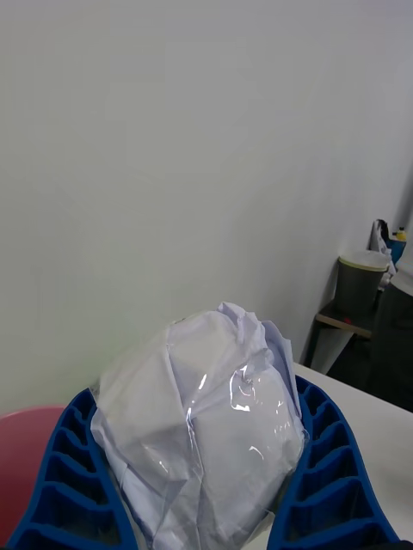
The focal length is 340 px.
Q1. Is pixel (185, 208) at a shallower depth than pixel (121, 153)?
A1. No

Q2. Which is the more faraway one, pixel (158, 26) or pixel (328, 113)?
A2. pixel (328, 113)

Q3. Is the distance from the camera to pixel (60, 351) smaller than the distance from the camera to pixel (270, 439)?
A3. No

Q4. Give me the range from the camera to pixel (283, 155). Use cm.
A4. 80.9

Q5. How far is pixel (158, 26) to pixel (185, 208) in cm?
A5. 24.7

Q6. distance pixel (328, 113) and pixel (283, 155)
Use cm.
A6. 29.8

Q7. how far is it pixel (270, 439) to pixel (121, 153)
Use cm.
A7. 41.0

